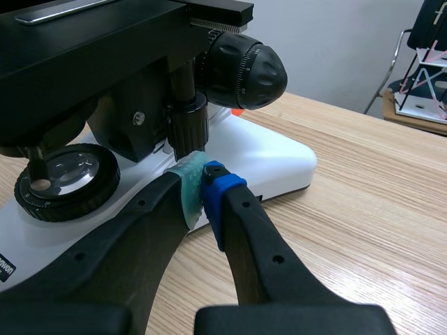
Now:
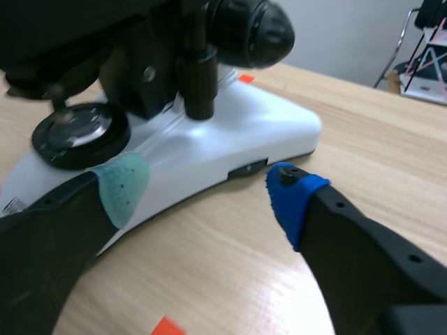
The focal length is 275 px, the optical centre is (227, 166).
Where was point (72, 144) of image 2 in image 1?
[59, 192]
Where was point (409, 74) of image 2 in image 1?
[404, 92]
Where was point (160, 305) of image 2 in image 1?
out of view
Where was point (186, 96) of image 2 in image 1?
[175, 144]
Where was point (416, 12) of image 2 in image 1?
[408, 32]
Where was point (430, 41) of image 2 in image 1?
[423, 61]
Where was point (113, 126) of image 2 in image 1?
[101, 171]
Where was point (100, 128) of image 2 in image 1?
[88, 173]
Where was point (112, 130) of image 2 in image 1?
[100, 175]
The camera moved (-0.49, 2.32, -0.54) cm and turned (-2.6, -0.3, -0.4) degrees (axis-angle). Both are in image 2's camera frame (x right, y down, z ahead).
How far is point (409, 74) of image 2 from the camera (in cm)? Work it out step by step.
Match in image 1: (404, 92)
Lens distortion: small
Without the rotation = (404, 92) rotated by (2.6, 0.3, 0.4) degrees = (409, 79)
Disparity in y = 79 − 74 = 5 px, too small to triangulate
Estimated depth ≈ 91.8 cm
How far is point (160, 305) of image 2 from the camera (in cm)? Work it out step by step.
Match in image 1: out of view, so can't triangulate
Estimated depth ≈ 19.1 cm
